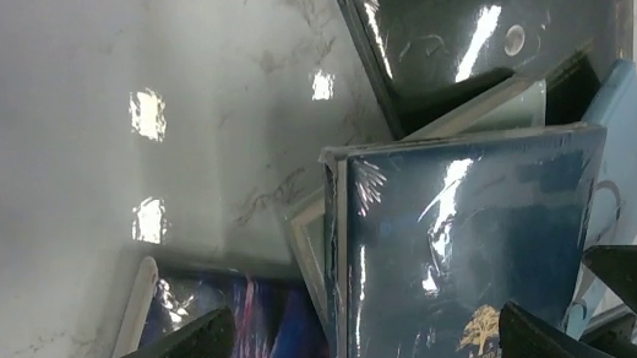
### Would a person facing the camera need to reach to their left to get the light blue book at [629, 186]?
Yes.

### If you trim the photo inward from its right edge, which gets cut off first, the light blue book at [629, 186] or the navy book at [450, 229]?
The light blue book.

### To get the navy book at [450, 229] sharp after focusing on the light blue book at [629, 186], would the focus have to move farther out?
No.

